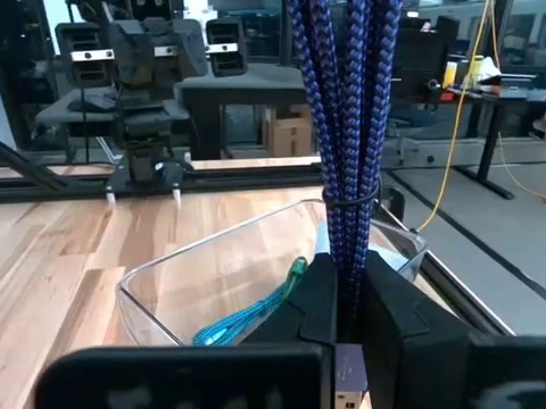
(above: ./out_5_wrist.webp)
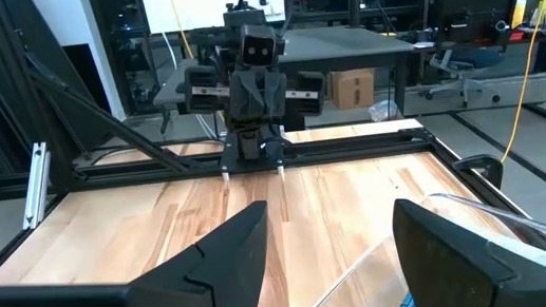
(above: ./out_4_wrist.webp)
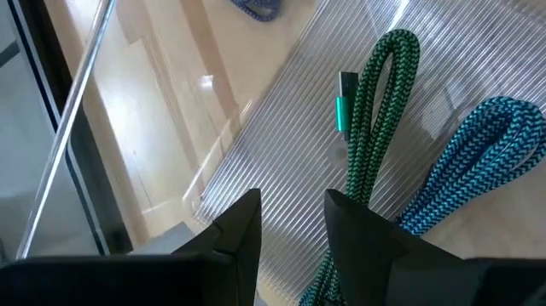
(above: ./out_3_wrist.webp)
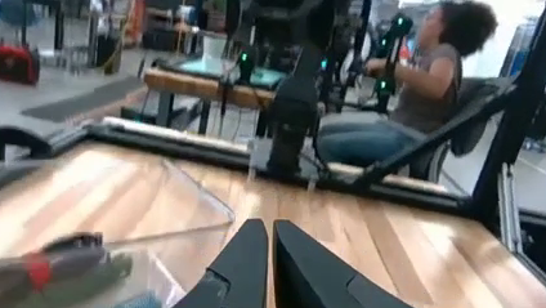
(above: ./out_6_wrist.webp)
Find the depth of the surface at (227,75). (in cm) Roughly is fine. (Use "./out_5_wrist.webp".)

about 45 centimeters

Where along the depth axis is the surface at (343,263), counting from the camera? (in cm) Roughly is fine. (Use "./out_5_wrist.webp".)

about 9 centimeters

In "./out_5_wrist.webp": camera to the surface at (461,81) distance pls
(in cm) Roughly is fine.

about 249 centimeters

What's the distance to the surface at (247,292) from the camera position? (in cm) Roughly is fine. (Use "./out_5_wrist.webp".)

about 43 centimeters

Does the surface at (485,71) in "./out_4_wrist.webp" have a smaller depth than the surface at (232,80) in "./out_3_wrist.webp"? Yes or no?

no

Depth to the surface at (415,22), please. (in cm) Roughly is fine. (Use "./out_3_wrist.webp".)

about 14 centimeters

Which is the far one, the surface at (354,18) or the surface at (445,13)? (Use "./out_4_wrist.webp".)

the surface at (445,13)

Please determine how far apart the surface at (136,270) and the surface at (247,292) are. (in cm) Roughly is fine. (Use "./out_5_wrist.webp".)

about 14 centimeters

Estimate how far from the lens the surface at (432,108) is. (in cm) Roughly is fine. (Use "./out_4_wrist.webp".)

about 311 centimeters

